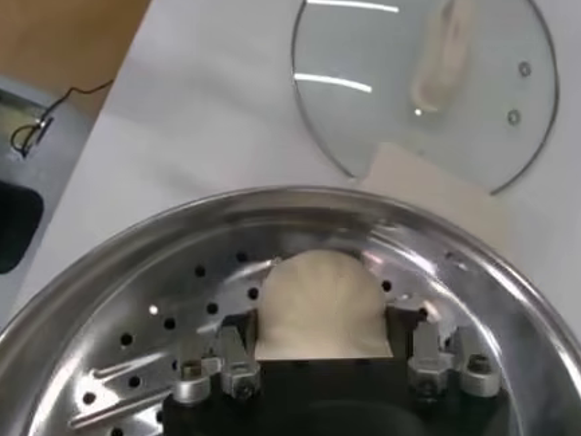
So how far away from us is the surface at x=94, y=39 in this picture (cm)?

116.4

dist the surface at x=538, y=18 to the surface at x=505, y=212 (cm)?

20.9

Which is farther out, the surface at x=320, y=435 or the surface at x=159, y=28?

surface at x=159, y=28

What's the distance to the surface at x=505, y=212 from the camera position (cm)?

40.8

Depth to the surface at x=226, y=110, please. Use cm.

40.2

Where along the depth axis is the surface at x=538, y=18, counting from the camera (cm)?

44.2

What's the distance to the surface at x=243, y=368 from the camera position (cm)?

15.3

